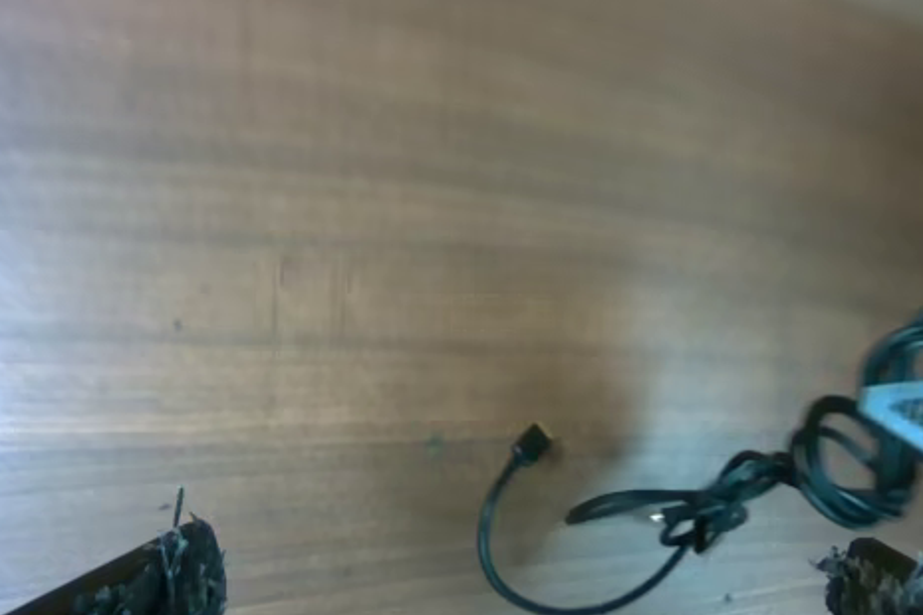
Q1. Need the left-right offset of the small plug located at 530,445 wrt the fingertips. Use a full sentence.
A1. The sideways correction needed to align the end effector with the small plug located at 530,445 is 0.2 in left.

Q2. What is the forward (approach-axis) distance from the jaw tips to the small plug located at 530,445? Use a full sentence.
A2. The forward offset of the small plug located at 530,445 from the gripper's fingertips along the approach axis is 10.3 in.

